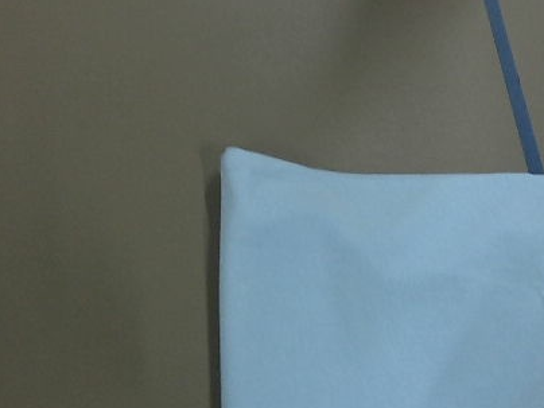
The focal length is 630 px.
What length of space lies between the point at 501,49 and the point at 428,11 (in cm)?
5.0

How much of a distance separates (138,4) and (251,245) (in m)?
0.149

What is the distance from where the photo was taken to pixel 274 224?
1.014 feet

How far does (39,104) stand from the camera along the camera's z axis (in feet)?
1.016

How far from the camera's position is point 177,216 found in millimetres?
305

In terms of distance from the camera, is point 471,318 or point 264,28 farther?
point 264,28

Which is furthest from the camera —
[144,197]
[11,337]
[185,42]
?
[185,42]

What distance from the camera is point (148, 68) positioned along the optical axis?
33.1cm

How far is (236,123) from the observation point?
33.1cm

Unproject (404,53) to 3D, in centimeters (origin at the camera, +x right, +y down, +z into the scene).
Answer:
(7.7, -8.8, 37.2)

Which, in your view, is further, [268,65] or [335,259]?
[268,65]

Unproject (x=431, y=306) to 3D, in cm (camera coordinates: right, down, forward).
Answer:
(8.0, 5.1, 31.3)

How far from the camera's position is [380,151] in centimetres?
34.4

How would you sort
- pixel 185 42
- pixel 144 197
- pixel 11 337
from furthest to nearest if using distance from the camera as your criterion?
pixel 185 42 > pixel 144 197 > pixel 11 337

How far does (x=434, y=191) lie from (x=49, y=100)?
0.205 metres

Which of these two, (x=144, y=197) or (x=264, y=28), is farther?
(x=264, y=28)

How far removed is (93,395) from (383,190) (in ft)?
0.578

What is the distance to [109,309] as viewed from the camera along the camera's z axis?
11.06 inches

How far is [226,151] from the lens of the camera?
31.3 cm

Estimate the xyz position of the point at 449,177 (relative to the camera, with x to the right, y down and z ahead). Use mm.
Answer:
(97, -15, 346)

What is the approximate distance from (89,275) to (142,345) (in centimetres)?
4.0

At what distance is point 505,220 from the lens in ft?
1.124
